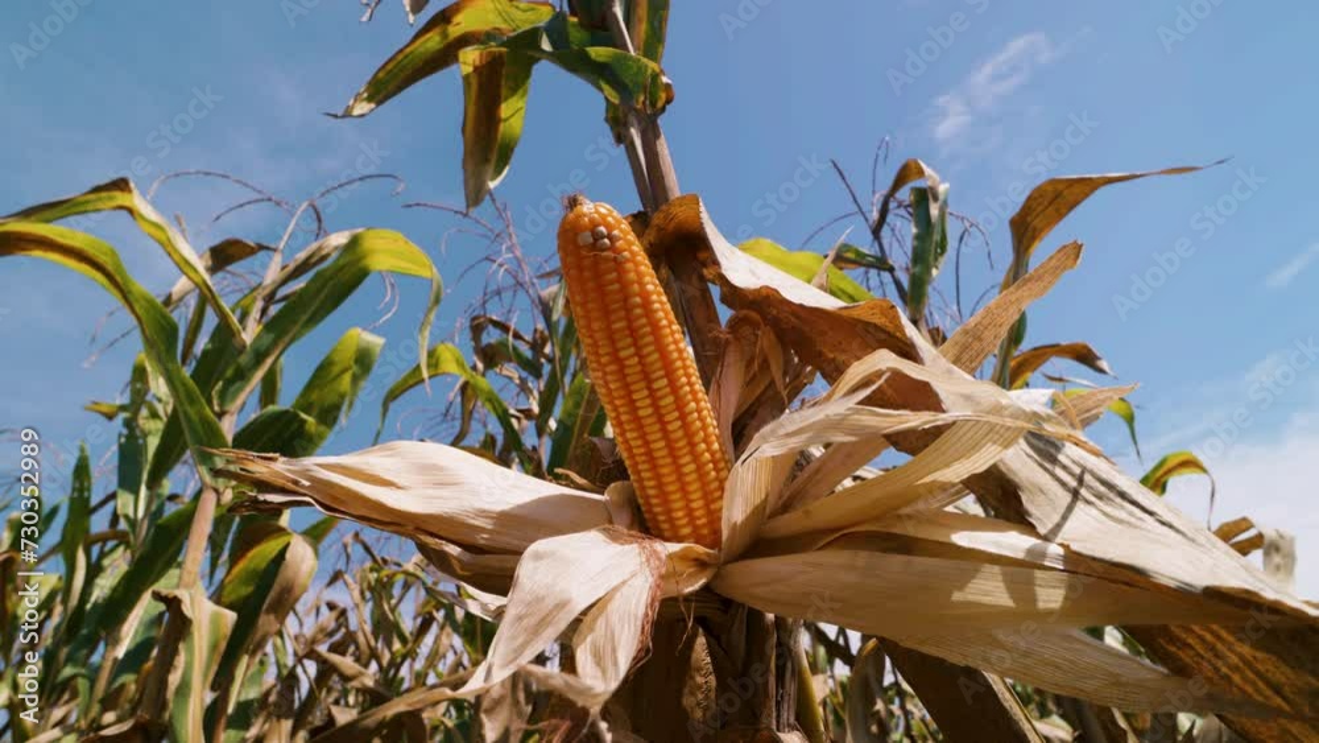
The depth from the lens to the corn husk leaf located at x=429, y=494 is 20 inches.
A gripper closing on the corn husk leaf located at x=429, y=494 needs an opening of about 2 inches.
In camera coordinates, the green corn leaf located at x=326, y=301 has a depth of 35 inches.
